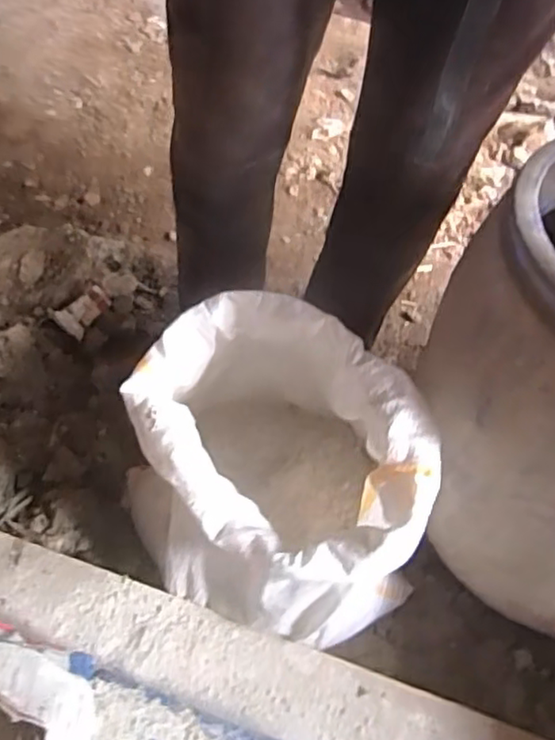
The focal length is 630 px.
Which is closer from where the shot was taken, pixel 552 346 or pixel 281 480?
pixel 552 346

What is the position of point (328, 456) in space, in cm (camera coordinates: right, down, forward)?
(5.3, 9.0, 70.1)

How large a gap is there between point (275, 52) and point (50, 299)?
578 millimetres

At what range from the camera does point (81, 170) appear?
123.2cm

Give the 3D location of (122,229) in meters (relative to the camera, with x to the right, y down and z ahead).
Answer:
(-0.287, -0.262, 1.121)

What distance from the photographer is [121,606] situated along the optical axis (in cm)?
68.6

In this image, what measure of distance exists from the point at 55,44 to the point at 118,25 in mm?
177

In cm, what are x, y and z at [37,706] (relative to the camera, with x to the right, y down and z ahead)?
(-17.2, 23.6, 46.4)

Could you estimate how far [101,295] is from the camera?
3.146ft

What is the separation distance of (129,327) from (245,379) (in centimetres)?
33.2

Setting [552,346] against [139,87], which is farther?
[139,87]

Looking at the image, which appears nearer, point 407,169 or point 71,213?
point 407,169

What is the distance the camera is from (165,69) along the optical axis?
1373 millimetres

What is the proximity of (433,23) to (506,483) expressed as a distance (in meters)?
0.399

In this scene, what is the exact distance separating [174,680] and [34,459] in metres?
0.348

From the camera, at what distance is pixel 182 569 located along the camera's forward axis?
0.654 meters

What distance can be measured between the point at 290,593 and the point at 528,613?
26.0 centimetres

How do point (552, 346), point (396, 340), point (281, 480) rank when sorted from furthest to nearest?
point (396, 340) → point (281, 480) → point (552, 346)

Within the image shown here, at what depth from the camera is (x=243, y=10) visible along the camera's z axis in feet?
1.709

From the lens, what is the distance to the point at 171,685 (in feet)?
2.108

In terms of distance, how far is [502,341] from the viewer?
0.507 metres

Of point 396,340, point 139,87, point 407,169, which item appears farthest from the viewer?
point 139,87

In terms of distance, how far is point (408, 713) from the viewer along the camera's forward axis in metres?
0.678
